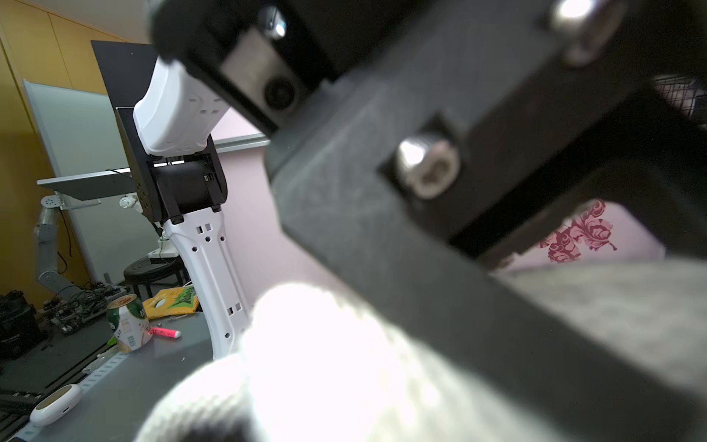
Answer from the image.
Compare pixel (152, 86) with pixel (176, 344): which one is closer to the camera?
Pixel (152, 86).

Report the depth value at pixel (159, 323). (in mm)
About 685 millimetres.

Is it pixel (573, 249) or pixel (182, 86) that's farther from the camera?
Pixel (573, 249).

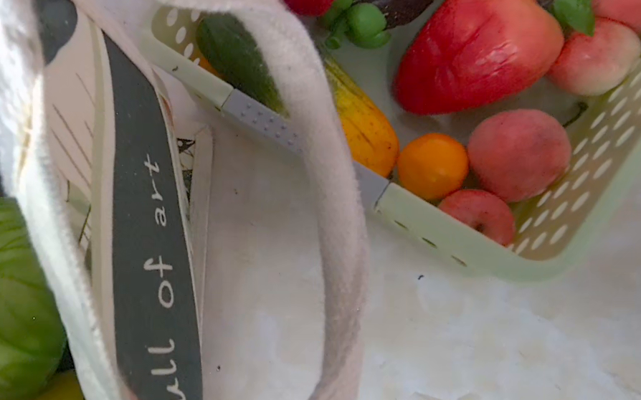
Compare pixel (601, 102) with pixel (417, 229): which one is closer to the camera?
Pixel (417, 229).

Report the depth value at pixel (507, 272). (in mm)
About 210 millimetres.

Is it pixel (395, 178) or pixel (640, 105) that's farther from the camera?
Pixel (395, 178).

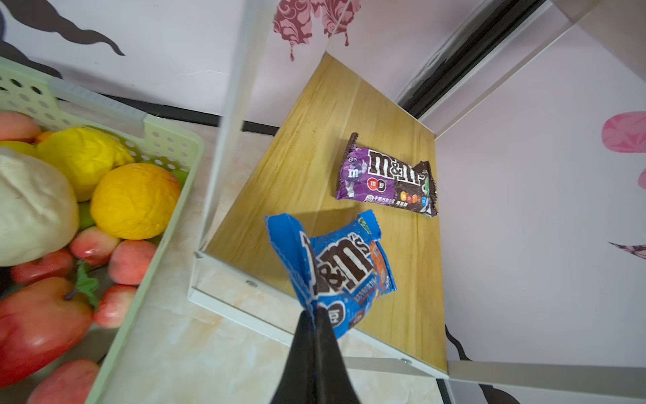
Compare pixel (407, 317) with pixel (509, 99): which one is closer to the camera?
Pixel (407, 317).

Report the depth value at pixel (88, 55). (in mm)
About 296 millimetres.

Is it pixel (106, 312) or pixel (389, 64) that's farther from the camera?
Pixel (389, 64).

